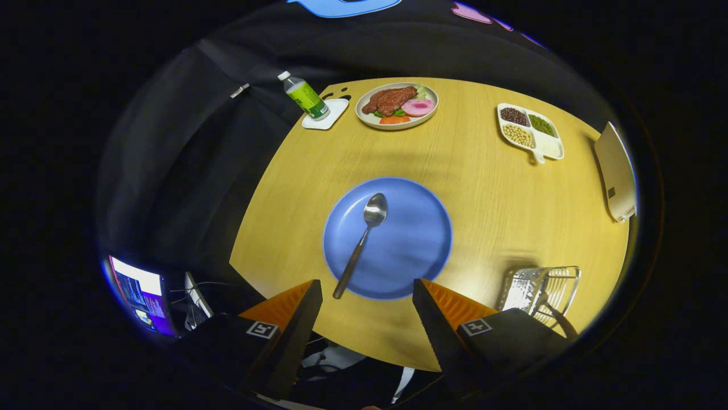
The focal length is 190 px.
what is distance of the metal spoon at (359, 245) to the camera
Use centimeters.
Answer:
28.3 centimeters
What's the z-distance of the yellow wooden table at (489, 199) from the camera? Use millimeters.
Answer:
252 millimeters
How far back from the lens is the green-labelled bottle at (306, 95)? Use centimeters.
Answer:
37.4 centimeters
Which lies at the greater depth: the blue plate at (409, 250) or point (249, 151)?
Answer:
Point (249, 151)
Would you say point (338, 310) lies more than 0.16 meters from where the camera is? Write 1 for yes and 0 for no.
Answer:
1
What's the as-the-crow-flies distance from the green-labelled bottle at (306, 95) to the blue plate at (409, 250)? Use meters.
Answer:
0.482 meters
